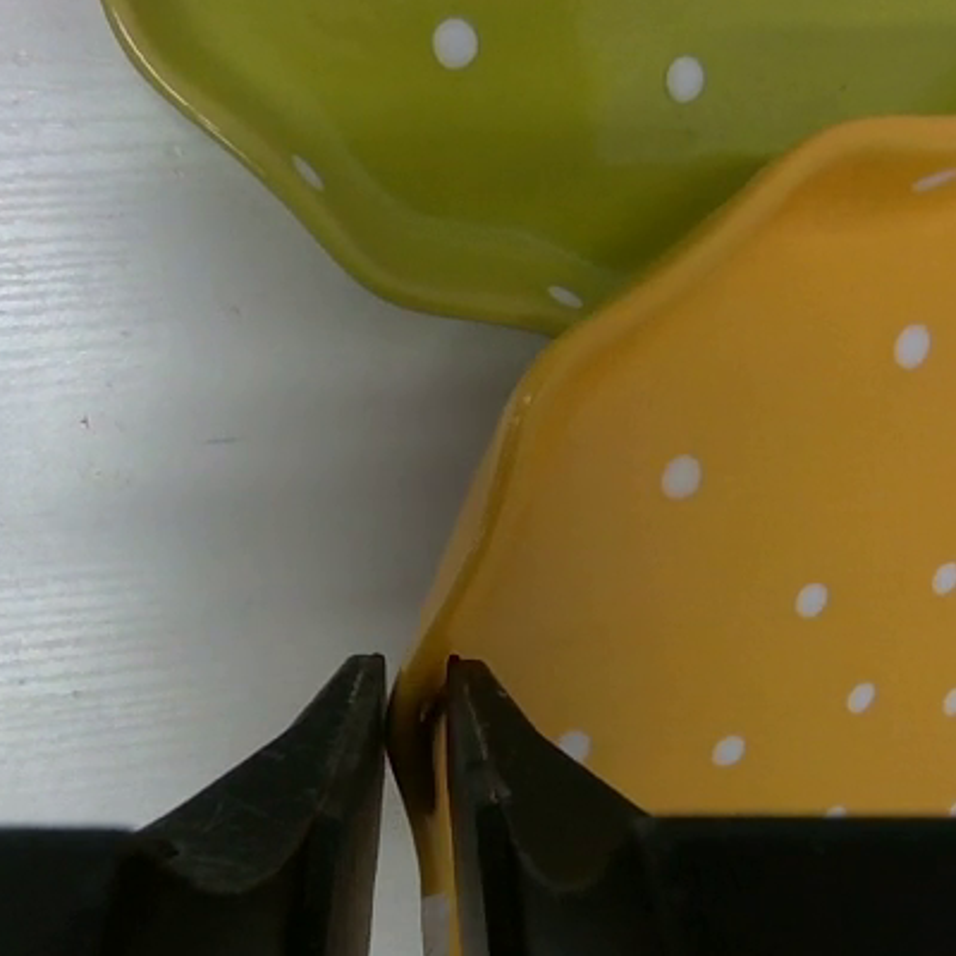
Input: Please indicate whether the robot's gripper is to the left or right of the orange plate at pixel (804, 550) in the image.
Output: left
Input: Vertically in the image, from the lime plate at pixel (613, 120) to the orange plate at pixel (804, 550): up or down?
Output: down
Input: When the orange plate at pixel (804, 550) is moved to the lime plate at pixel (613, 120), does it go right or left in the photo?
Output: left
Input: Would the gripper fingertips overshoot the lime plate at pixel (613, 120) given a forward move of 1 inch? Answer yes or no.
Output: no
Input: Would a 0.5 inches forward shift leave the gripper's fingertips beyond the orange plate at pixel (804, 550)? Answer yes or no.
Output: no
